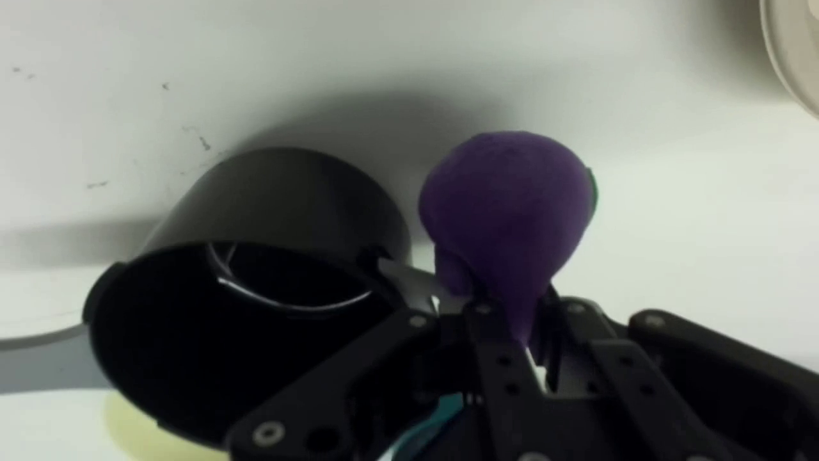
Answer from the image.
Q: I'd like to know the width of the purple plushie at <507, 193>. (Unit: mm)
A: 56mm
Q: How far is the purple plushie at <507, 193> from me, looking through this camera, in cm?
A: 15.1cm
